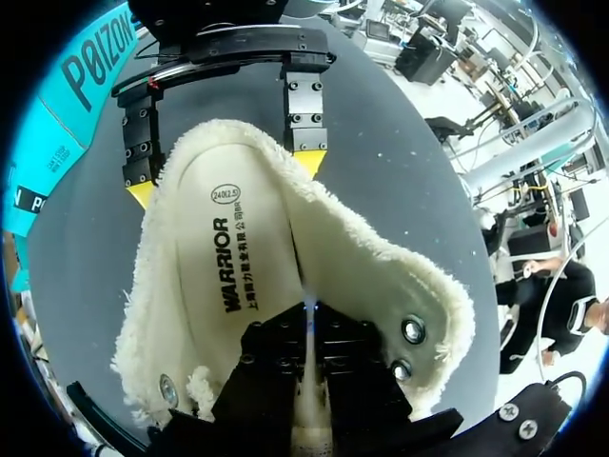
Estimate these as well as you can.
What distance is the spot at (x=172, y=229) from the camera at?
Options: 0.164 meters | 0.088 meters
0.088 meters
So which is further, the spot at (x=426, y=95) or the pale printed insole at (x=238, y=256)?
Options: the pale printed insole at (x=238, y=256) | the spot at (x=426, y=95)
the spot at (x=426, y=95)
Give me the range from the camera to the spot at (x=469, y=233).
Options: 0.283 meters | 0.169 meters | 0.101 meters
0.169 meters
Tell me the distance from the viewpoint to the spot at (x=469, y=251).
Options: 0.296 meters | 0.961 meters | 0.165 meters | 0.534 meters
0.165 meters
